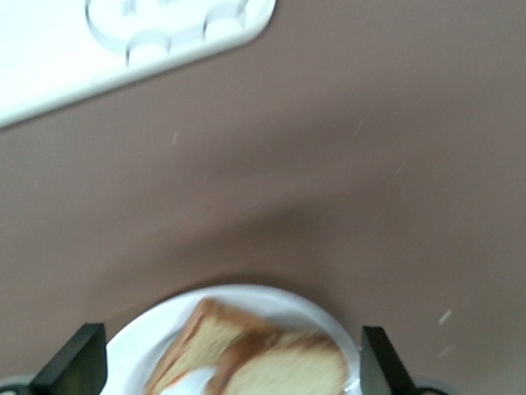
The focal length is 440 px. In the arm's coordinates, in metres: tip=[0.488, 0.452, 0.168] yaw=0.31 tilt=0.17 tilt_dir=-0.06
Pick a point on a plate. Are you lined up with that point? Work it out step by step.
Plate: pixel (140, 345)
Where the gripper would land: (213, 218)
Error right in the picture ~ -0.057 m
Error up in the picture ~ -0.085 m
Picture right, in the arm's axes = (cos(yaw), sin(yaw)) = (cos(0.31), sin(0.31)) = (0.952, 0.305)
Picture up, in the arm's axes = (-sin(yaw), cos(yaw)) = (-0.305, 0.952)
Move = error right * picture right + error up * picture up = -0.057 * (0.952, 0.305) + (-0.085) * (-0.305, 0.952) = (-0.028, -0.098) m
New position = tip + move = (0.488, 0.452) + (-0.028, -0.098) = (0.460, 0.354) m
Distance to move = sqrt((-0.028)**2 + (-0.098)**2) = 0.102 m
Lined up (within 0.02 m)? 0.102 >= 0.02, so no
